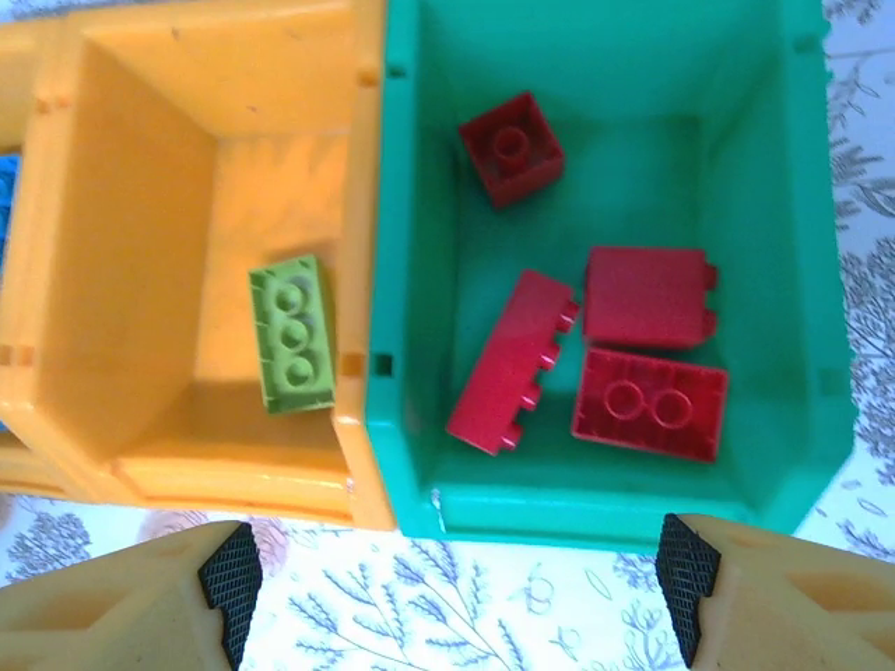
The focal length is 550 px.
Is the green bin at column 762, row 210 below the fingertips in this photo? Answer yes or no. No.
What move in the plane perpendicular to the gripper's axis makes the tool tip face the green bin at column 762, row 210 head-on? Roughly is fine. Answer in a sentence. Slide 4 inches to the right and 2 inches up.
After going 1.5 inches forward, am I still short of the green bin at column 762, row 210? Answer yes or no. yes
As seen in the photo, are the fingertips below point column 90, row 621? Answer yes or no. No.
